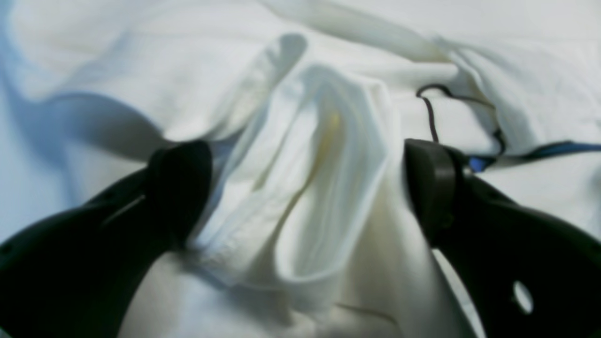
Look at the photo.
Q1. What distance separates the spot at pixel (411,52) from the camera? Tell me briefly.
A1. About 166 millimetres from the camera.

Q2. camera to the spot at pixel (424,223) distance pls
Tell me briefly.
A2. Its depth is about 75 millimetres.

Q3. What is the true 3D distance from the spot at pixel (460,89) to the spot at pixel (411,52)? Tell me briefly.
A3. It comes to 41 millimetres.

